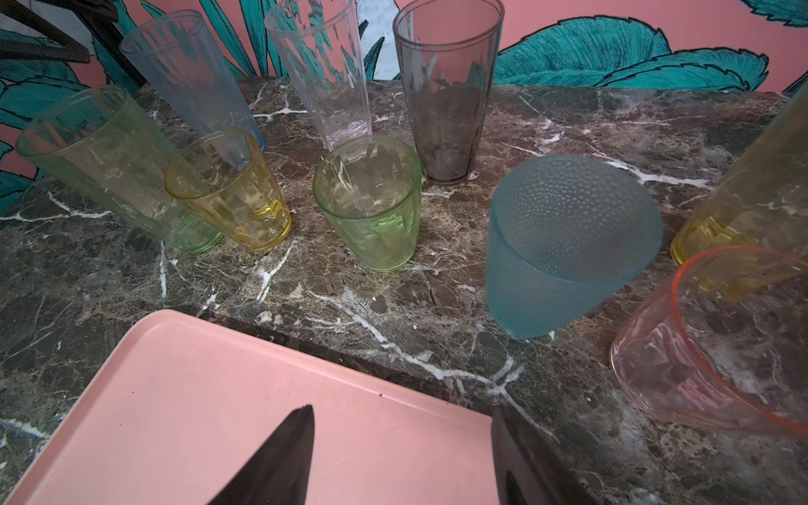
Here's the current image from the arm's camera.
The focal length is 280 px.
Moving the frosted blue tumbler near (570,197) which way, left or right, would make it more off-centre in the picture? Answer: right
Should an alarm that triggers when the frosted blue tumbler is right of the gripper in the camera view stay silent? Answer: no
